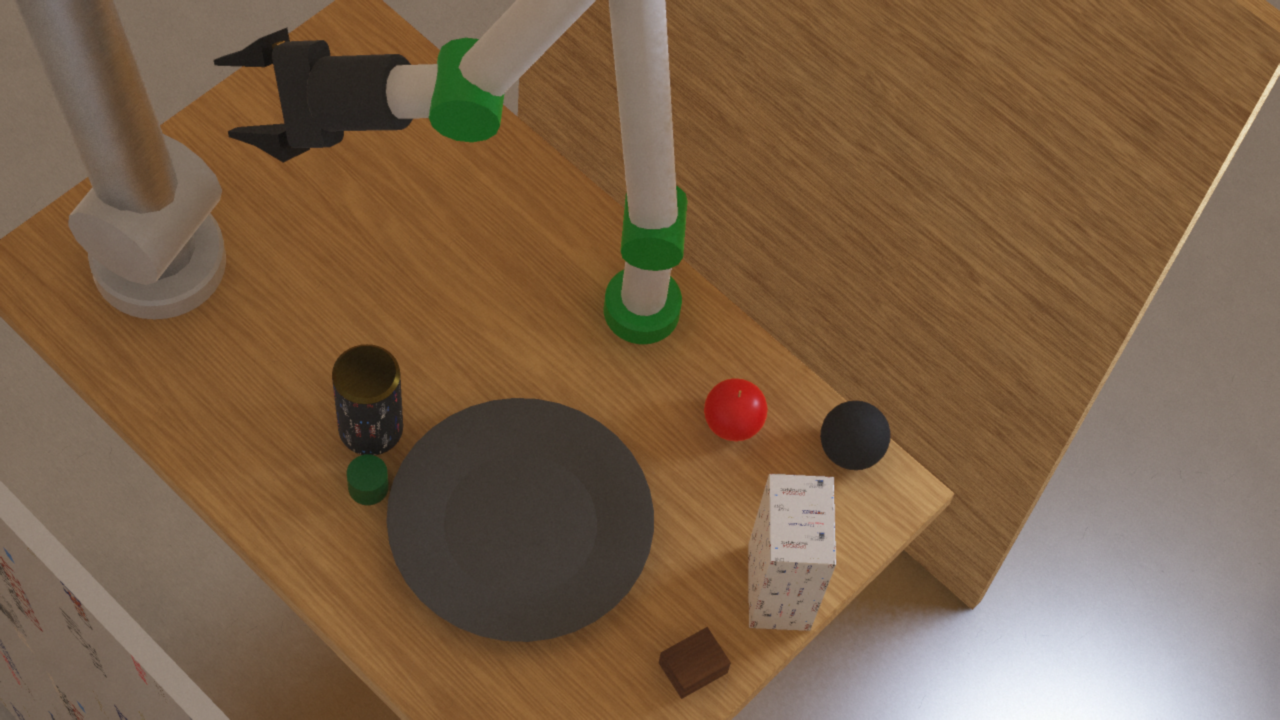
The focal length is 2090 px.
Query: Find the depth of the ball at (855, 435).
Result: 2.10 m
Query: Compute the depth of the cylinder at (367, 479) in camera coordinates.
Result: 2.07 m
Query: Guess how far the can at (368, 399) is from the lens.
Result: 2.02 m
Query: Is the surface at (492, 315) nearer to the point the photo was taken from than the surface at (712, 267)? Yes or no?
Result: yes
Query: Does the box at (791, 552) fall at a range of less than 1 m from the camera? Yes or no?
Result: no
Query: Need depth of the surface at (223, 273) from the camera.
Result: 2.21 m
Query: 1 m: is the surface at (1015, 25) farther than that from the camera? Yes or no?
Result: yes
